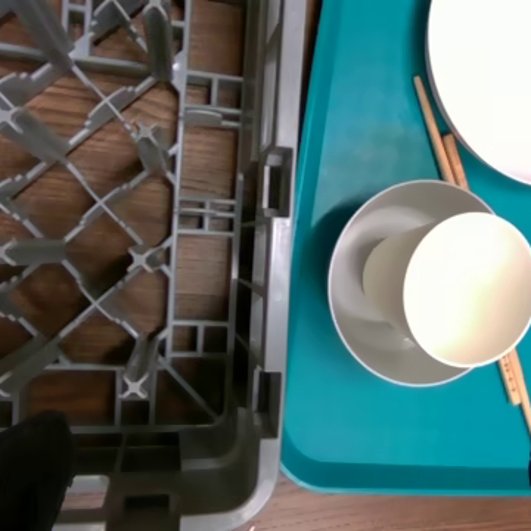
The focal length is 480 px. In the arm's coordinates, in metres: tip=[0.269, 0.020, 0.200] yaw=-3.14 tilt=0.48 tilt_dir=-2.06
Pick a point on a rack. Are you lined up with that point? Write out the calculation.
Rack: at (24, 221)
Going straight down, the gripper lands at: (220, 311)
Gap right in the image ≈ -0.104 m
Gap up in the image ≈ 0.051 m
Image right, in the arm's axes = (cos(yaw), sin(yaw)) = (cos(-3.14), sin(-3.14)) = (-1.000, -0.002)
Image up, in the arm's axes = (-sin(yaw), cos(yaw)) = (0.002, -1.000)
Move = gap right × image right + gap up × image up = -0.104 × (-1.000, -0.002) + 0.051 × (0.002, -1.000) = (0.104, -0.051) m
Goal = tip + move = (0.269, 0.020) + (0.104, -0.051) = (0.373, -0.031) m
Length of the move = √(0.104² + (-0.051)²) = 0.116 m
Lined up (within 0.02 m)? 0.116 ≥ 0.02, so no
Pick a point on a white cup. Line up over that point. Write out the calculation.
White cup: at (469, 289)
Going straight down, the gripper lands at: (220, 311)
Gap right in the image ≈ 0.117 m
Gap up in the image ≈ 0.019 m
Image right, in the arm's axes = (cos(yaw), sin(yaw)) = (cos(-3.14), sin(-3.14)) = (-1.000, -0.002)
Image up, in the arm's axes = (-sin(yaw), cos(yaw)) = (0.002, -1.000)
Move = gap right × image right + gap up × image up = 0.117 × (-1.000, -0.002) + 0.019 × (0.002, -1.000) = (-0.117, -0.019) m
Goal = tip + move = (0.269, 0.020) + (-0.117, -0.019) = (0.152, 0.001) m
Length of the move = √((-0.117)² + (-0.019)²) = 0.119 m
Lined up already (within 0.02 m)? 0.119 ≥ 0.02, so no
